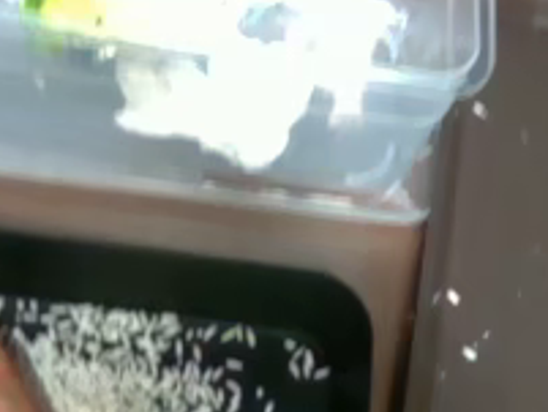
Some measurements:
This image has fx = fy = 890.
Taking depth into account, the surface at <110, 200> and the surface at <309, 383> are 122 millimeters apart.
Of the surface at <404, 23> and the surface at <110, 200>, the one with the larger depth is the surface at <404, 23>.
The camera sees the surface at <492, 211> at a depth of 419 millimeters.
